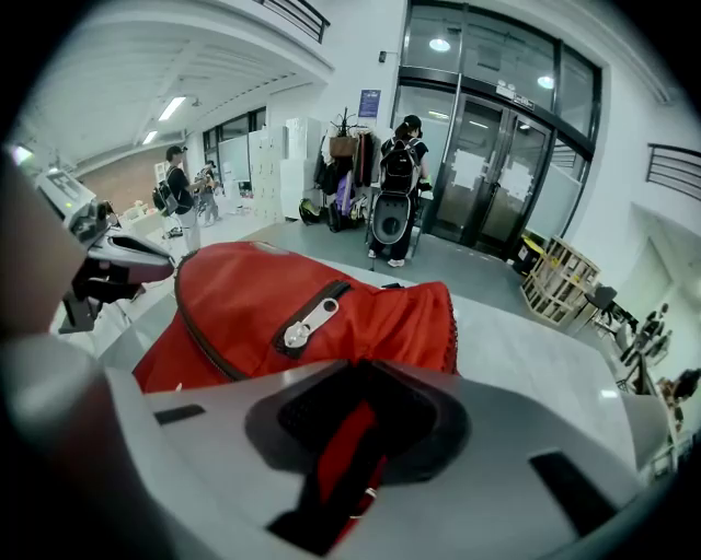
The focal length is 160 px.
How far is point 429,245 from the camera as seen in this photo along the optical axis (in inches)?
94.81

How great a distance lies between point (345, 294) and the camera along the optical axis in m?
0.140

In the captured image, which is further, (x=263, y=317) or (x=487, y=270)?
(x=487, y=270)

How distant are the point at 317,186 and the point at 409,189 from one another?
181.6 cm

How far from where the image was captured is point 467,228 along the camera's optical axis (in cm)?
246.7

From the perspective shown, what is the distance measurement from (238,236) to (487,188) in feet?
13.614

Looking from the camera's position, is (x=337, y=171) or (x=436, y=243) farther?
(x=436, y=243)

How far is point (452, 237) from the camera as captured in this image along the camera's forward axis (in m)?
2.659

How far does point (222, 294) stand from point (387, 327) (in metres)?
0.148

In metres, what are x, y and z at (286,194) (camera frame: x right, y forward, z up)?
(-1.179, 2.487, 1.451)

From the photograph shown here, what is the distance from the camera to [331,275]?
0.517 feet

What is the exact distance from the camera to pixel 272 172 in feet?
7.814

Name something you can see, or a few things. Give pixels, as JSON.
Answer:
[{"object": "red strap", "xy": [343, 438]}]

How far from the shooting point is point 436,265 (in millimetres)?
1978

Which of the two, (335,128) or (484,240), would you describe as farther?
(484,240)

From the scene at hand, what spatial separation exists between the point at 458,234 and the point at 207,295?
3.236m

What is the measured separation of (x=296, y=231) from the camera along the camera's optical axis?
235.3 centimetres

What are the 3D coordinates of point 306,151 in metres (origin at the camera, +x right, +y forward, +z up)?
(-0.764, 2.089, 1.959)
